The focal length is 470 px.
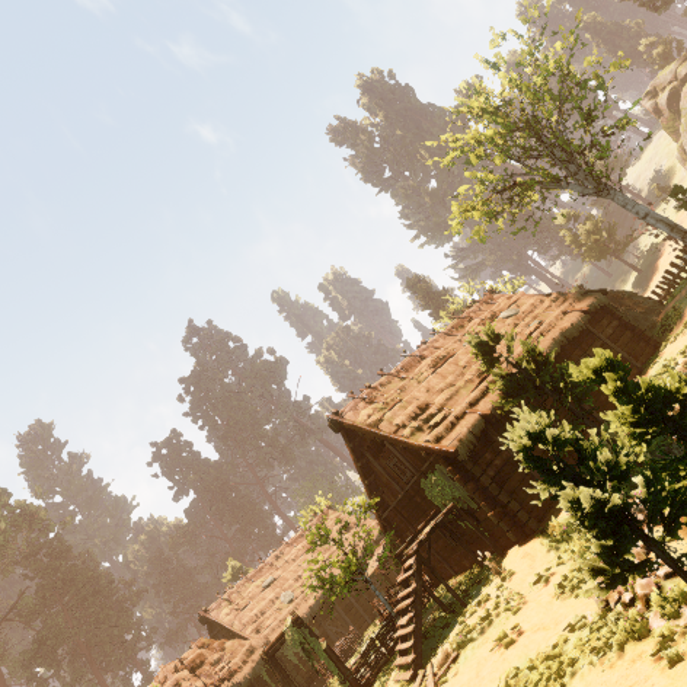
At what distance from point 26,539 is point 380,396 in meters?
64.1

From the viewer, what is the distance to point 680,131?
1738 inches

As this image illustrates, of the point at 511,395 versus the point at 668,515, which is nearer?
the point at 668,515

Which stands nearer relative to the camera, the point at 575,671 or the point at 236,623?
the point at 575,671

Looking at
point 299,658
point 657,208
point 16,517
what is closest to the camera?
point 299,658

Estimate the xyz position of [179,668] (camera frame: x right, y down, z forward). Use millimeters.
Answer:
(-7763, 15571, 23570)

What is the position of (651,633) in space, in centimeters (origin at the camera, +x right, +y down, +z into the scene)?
(488, 456, 732)

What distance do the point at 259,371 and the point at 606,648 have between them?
245 ft

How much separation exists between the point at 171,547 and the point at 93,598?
1555cm

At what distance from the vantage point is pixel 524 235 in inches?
3058

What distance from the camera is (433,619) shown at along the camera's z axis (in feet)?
50.7

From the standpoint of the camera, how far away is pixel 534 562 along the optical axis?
13.2 meters

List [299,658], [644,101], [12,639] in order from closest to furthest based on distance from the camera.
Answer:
[299,658] < [644,101] < [12,639]

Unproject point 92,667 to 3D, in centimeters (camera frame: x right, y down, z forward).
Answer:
(-2574, 3335, 5117)

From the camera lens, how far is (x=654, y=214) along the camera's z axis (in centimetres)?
2262

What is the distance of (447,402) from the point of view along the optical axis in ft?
58.3

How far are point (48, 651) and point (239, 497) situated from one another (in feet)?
89.0

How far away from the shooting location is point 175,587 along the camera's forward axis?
66.4m

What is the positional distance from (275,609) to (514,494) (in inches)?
819

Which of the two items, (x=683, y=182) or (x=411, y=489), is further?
(x=683, y=182)

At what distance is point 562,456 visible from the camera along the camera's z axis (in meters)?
14.8

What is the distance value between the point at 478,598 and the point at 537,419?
9.82m

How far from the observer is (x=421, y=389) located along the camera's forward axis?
1926 cm
